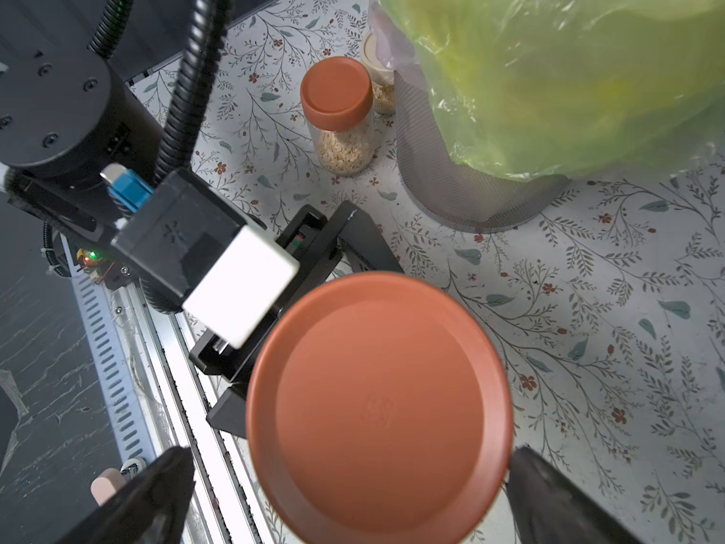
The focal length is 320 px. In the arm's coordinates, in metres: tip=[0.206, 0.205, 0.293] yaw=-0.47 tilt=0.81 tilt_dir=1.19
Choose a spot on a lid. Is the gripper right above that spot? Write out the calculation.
Lid: pixel (379, 418)
Spot straight below the gripper: (355, 465)
Offset right in the picture ≈ 0.007 m
Offset up in the picture ≈ 0.013 m
Picture right, in the arm's axes = (cos(yaw), sin(yaw)) = (cos(-0.47), sin(-0.47)) = (0.892, -0.453)
Picture up, in the arm's axes = (-sin(yaw), cos(yaw)) = (0.453, 0.892)
Move = offset right * picture right + offset up * picture up = 0.007 * (0.892, -0.453) + 0.013 * (0.453, 0.892) = (0.012, 0.008) m
Target = tip + move = (0.206, 0.205) + (0.012, 0.008) = (0.218, 0.213) m
Distance to move = sqrt(0.012^2 + 0.008^2) = 0.014 m
Lined up (within 0.02 m)? 0.014 < 0.02, so yes
